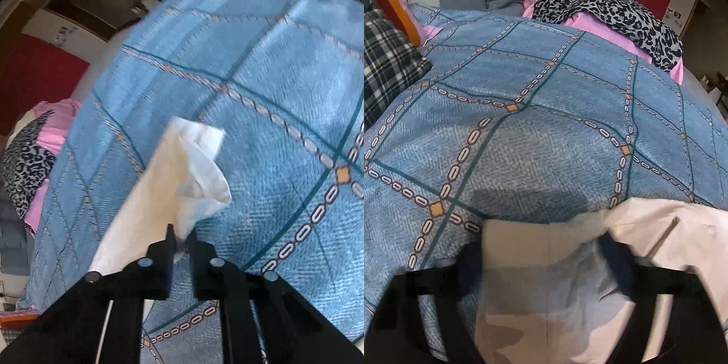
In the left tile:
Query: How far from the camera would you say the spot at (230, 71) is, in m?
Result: 0.141 m
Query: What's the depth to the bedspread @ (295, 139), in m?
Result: 0.098 m
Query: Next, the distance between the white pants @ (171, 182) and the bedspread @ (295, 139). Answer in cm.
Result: 10.5 cm
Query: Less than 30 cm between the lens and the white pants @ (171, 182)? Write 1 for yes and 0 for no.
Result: 1
